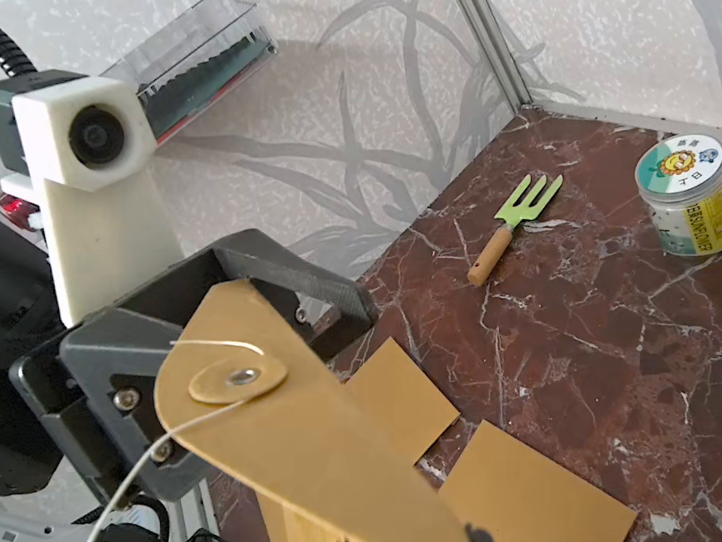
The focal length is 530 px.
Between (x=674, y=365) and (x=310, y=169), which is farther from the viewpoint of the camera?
(x=310, y=169)

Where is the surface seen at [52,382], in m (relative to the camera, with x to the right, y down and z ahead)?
(-0.105, 0.036, 0.209)

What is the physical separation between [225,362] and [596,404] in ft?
1.35

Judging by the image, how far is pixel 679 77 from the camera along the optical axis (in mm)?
590

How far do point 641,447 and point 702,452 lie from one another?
4.7 centimetres

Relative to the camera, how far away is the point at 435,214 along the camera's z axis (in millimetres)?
819

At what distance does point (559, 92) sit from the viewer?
2.669 feet

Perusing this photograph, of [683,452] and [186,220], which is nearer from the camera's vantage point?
[683,452]

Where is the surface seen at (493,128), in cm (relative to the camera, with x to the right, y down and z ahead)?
(24.2, -24.1, 91.9)

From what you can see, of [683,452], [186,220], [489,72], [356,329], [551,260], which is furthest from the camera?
[489,72]

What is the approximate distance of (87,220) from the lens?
0.22 m

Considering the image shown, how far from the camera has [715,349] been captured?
42.0cm

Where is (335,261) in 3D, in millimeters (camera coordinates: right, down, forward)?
(-35, -16, 892)

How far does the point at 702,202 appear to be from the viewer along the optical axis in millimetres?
436

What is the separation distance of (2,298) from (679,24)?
64.6cm

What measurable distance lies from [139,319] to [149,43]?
23.42 inches

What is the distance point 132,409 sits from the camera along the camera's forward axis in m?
0.20

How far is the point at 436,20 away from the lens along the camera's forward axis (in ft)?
2.67

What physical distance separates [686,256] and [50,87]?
52.3 cm

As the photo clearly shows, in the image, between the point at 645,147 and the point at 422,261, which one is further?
the point at 422,261

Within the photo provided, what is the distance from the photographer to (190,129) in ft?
2.45

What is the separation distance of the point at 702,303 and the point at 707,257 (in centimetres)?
5.3

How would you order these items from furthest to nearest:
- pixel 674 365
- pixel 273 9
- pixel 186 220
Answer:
pixel 186 220
pixel 273 9
pixel 674 365
